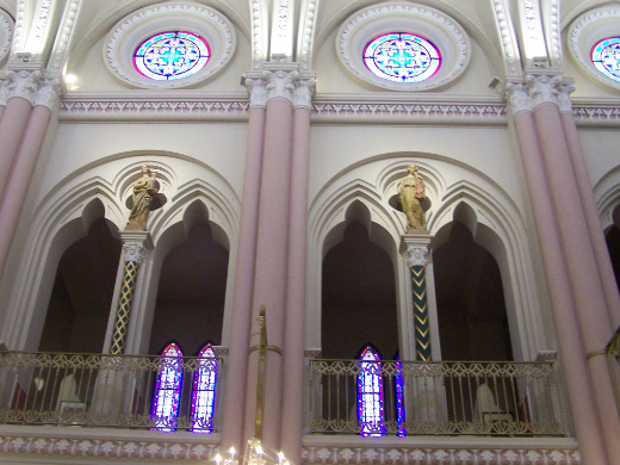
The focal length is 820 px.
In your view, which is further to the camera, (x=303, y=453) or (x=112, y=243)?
(x=112, y=243)

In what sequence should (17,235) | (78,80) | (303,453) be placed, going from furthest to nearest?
(78,80), (17,235), (303,453)

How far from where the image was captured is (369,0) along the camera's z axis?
15.1m

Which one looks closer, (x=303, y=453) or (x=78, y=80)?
(x=303, y=453)

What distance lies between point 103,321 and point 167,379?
452 cm

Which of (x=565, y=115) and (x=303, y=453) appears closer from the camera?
(x=303, y=453)

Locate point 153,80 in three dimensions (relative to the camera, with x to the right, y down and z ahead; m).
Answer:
(-2.73, -2.65, 14.16)

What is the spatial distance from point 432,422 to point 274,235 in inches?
121

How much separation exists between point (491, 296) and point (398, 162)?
5.46 m

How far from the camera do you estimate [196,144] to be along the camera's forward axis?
42.3 feet

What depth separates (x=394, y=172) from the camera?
12741mm

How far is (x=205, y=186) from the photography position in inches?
494

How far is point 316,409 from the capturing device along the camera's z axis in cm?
1001

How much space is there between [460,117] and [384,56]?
87.8 inches

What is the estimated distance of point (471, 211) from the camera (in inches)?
490

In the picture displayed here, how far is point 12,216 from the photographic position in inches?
445

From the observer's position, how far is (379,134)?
513 inches

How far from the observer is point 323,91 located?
1390cm

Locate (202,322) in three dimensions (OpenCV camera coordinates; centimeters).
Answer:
(-230, 191, 1755)

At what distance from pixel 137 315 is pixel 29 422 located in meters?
2.05

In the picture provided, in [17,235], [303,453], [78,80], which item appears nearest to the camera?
[303,453]

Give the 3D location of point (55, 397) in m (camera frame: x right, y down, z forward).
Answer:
(-3.33, 2.16, 10.80)

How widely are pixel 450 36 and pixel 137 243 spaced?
6.81 metres
